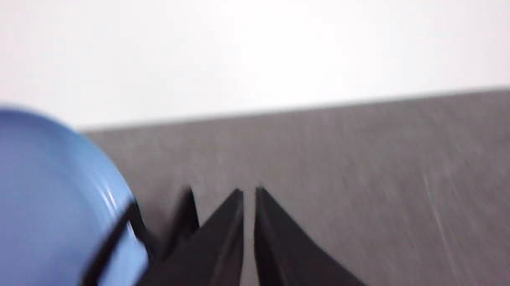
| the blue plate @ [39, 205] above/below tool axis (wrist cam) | Down: 124 mm. |
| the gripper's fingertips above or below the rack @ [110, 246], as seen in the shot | Above. |
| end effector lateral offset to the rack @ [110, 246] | Left: 106 mm. |
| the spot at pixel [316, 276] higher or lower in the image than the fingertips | Lower. |
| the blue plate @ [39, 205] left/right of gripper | Left. |
